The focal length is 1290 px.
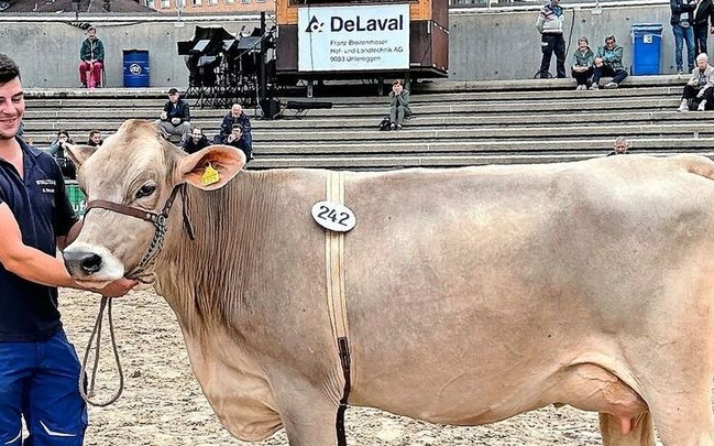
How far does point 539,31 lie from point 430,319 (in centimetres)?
2645

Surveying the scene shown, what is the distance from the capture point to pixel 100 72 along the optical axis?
102ft

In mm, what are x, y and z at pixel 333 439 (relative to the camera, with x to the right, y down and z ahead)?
(-97, 908, 5397)

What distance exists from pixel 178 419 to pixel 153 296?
22.1ft

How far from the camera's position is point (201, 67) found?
28.6 metres

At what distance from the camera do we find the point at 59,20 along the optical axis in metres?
32.3

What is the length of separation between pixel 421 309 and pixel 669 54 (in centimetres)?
2564

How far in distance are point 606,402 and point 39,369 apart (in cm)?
230

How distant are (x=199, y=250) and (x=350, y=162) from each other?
19.4 meters

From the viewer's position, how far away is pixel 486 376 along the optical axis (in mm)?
5275

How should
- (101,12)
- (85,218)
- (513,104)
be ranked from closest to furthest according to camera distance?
(85,218) < (513,104) < (101,12)

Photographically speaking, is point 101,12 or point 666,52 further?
point 101,12

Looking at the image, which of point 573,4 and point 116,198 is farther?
point 573,4

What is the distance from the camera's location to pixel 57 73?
32280mm

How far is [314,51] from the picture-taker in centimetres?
2825

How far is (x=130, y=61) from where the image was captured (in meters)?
32.0

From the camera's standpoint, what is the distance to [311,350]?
5.29 m

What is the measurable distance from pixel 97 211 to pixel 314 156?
20.7 metres

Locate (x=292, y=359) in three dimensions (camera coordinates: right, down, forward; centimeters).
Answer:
(-27, 56, 533)

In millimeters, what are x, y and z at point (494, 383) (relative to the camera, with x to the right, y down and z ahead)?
(558, 655, 5292)

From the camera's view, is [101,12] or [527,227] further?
[101,12]

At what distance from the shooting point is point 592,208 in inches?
203

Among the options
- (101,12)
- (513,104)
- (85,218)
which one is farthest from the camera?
(101,12)
